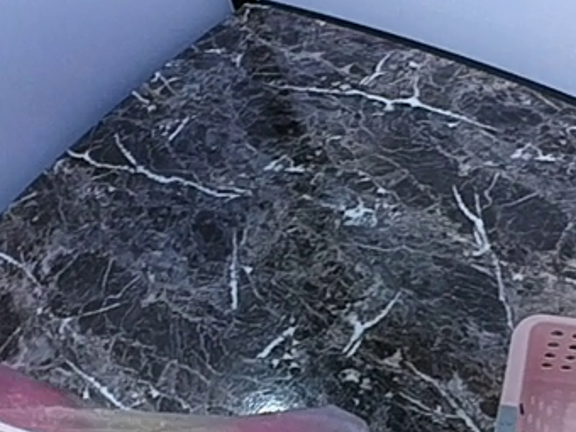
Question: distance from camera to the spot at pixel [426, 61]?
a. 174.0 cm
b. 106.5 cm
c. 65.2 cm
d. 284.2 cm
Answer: c

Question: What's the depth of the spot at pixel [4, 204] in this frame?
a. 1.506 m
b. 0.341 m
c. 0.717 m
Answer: c

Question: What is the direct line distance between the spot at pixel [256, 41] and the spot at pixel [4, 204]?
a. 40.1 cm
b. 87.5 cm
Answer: a

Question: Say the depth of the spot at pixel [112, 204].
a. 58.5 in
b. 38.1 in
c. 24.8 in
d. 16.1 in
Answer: c

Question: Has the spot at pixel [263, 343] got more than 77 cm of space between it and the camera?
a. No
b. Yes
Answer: a

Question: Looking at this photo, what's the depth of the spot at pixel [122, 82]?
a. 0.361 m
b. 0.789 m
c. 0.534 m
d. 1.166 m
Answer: b

